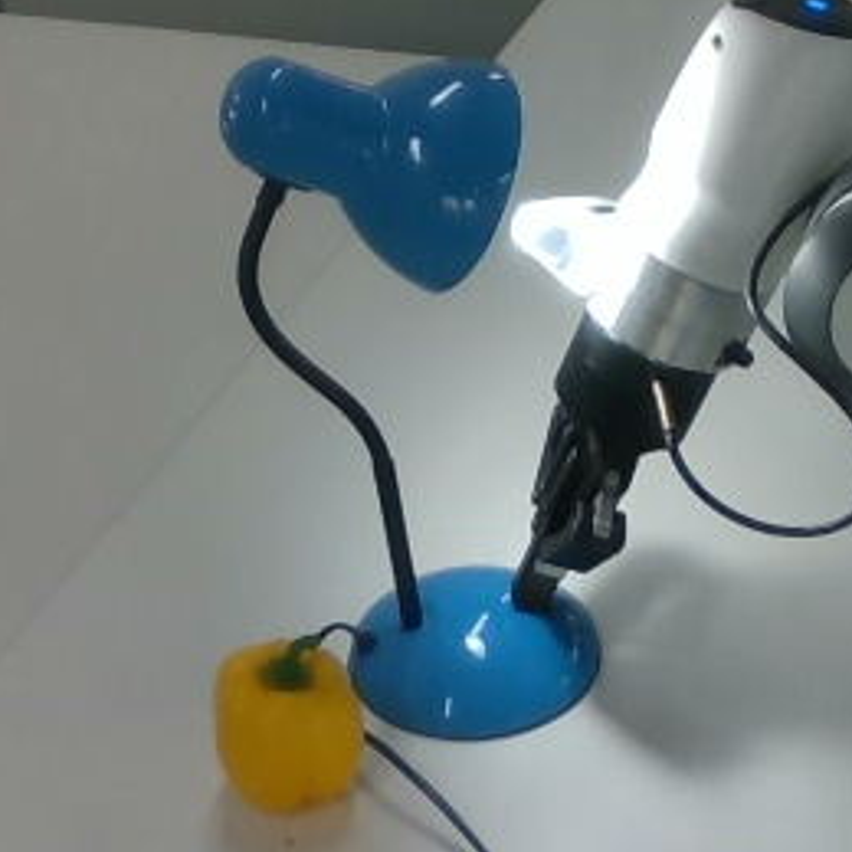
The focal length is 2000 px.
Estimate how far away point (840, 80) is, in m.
0.891
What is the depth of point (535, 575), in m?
1.067
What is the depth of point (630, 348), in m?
0.976
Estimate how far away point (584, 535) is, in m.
0.996
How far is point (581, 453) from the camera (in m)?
1.027
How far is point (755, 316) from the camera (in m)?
0.966
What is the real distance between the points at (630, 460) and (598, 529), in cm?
3.8
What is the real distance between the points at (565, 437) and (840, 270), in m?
0.238
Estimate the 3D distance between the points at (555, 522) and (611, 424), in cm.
7.9
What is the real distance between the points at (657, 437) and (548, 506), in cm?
7.7
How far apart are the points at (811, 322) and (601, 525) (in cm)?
18.7
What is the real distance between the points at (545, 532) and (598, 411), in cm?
8.9
